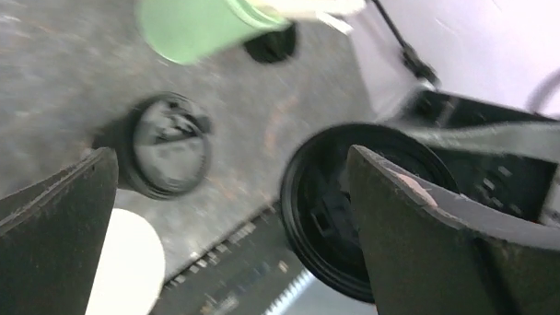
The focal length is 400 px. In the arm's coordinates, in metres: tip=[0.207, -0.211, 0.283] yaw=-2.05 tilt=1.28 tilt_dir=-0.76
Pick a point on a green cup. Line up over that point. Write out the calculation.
Green cup: at (198, 17)
Where the gripper would land: (16, 194)
Offset right in the picture ≈ 0.119 m
Offset up in the picture ≈ 0.174 m
Picture right, in the arm's axes = (cos(yaw), sin(yaw)) = (cos(-2.05), sin(-2.05)) = (-0.461, -0.887)
Picture up, in the arm's axes = (-sin(yaw), cos(yaw)) = (0.887, -0.461)
Move = offset right * picture right + offset up * picture up = 0.119 * (-0.461, -0.887) + 0.174 * (0.887, -0.461) = (0.099, -0.186) m
Target = tip + move = (0.207, -0.211) + (0.099, -0.186) = (0.306, -0.397) m
Length of the move = sqrt(0.099^2 + (-0.186)^2) = 0.211 m
Lined up before moving (within 0.02 m)? 0.211 >= 0.02, so no
